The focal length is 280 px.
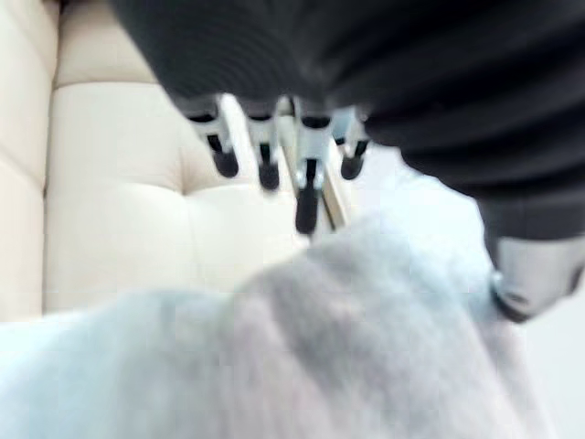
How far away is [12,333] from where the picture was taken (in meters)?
0.09

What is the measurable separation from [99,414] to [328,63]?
0.10 meters

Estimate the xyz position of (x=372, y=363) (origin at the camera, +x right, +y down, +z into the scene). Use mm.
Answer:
(21, 39, 81)

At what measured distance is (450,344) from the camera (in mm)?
86

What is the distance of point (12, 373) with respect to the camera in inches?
3.14

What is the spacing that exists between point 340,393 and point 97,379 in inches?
2.60

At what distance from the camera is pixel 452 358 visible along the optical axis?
0.09m

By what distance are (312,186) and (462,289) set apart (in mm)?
91

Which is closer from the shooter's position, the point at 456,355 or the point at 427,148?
the point at 427,148

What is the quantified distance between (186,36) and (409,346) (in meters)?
0.10

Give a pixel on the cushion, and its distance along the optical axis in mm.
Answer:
[366, 347], 82 mm

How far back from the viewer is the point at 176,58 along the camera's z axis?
7.0cm

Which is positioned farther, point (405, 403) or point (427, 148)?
point (405, 403)

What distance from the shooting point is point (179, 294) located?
89mm

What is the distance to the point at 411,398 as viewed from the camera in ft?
0.28

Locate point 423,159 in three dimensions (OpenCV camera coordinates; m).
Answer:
(0.028, -0.015, 0.062)

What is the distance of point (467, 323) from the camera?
92 millimetres
